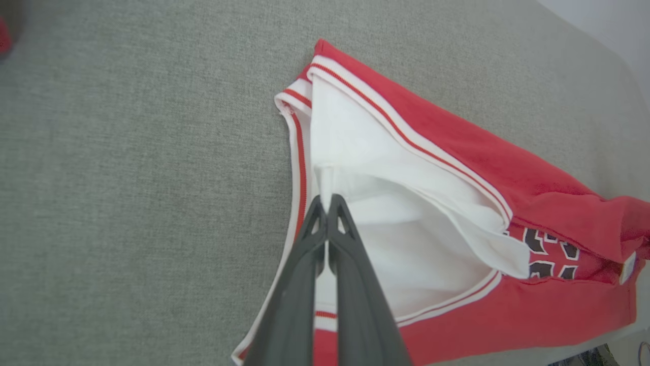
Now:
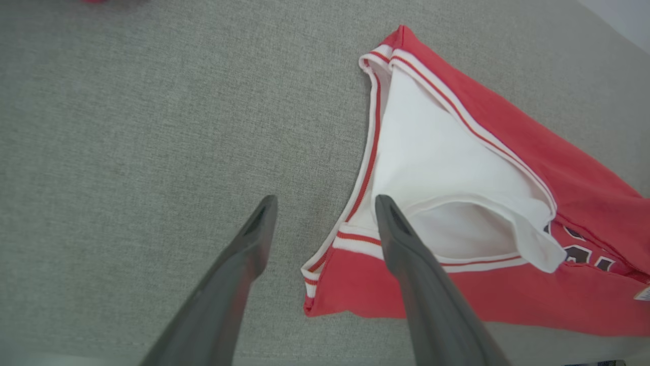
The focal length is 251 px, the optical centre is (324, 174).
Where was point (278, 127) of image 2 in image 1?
[181, 195]
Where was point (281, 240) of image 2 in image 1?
[201, 328]
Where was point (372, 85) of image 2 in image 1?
[290, 130]
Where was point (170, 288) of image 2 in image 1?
out of view
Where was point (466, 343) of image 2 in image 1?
on the gripper
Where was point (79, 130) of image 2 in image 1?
out of view
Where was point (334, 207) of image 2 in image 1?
[262, 278]
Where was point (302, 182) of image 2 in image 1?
[218, 257]
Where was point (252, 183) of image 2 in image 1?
[155, 270]
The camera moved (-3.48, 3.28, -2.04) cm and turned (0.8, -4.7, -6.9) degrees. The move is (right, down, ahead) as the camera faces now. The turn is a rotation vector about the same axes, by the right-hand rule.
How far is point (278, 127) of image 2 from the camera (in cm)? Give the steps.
Same point in image 1: (181, 195)
Lens distortion: small
Corrected for the turn = (181, 195) rotated by (-0.8, 4.7, 6.9) degrees = (205, 182)
Shift in x = 205 - 278 = -73 px
Pixels from centre = 205 - 324 = -119 px
Depth = (focal length * move right - pixels from centre * move ahead) / shift = (251 * (-3.48) - (-119) * (-2.04)) / (-73) = (-873.48 - 242.76) / (-73) = -1116.24 / (-73) = 15.3 cm
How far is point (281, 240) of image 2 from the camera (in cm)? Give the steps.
Same point in image 1: (201, 328)
Lens distortion: small
Corrected for the turn = (201, 328) rotated by (-0.8, 4.7, 6.9) degrees = (208, 313)
Shift in x = 208 - 281 = -73 px
Pixels from centre = 208 - 324 = -116 px
Depth = (focal length * move right - pixels from centre * move ahead) / shift = (251 * (-3.48) - (-116) * (-2.04)) / (-73) = (-873.48 - 236.64) / (-73) = -1110.12 / (-73) = 15.2 cm
